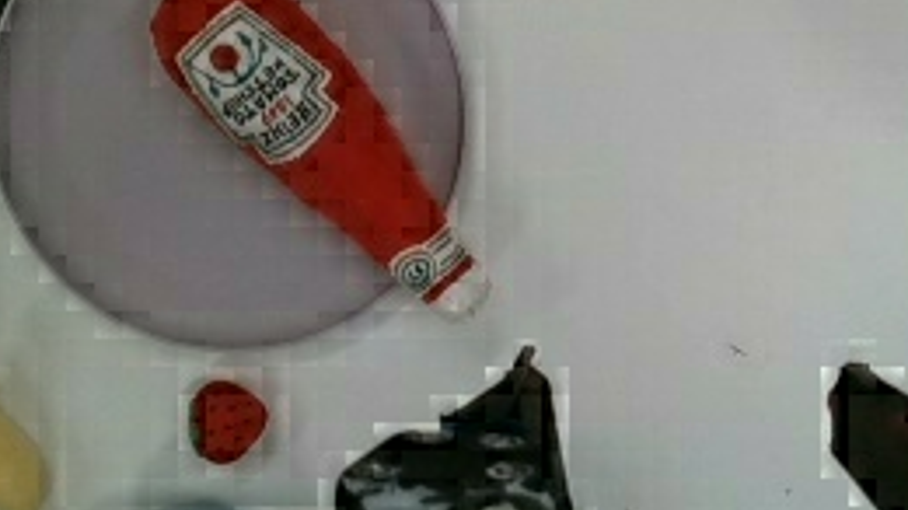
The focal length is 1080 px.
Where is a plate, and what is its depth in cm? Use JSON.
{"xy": [78, 190], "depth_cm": 56.2}
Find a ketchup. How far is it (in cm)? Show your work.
Position in the image: (309, 137)
Endpoints: (289, 183), (375, 97)
Apparent span = sqrt((375 - 289)^2 + (183 - 97)^2) = 122 px
Actual span: about 6.1 cm
Depth = focal length * actual span / apparent span = 1080 * 6.1 / 122 = 54.0 cm
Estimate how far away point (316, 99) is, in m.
0.53
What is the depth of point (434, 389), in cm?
57.2
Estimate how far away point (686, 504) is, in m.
0.57
